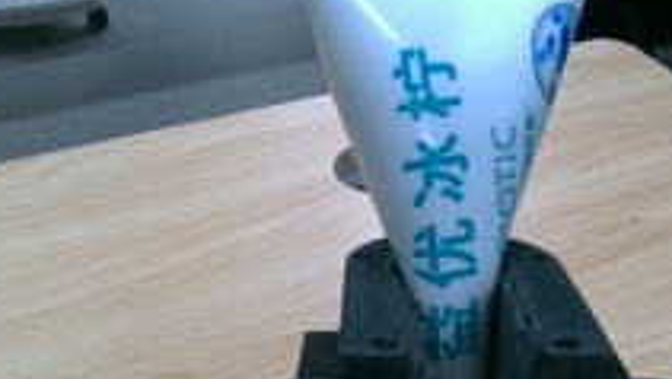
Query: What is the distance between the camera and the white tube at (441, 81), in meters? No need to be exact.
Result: 0.08 m.
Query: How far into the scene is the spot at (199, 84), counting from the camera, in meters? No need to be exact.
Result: 1.69 m.
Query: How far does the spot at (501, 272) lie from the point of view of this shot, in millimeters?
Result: 95 mm.
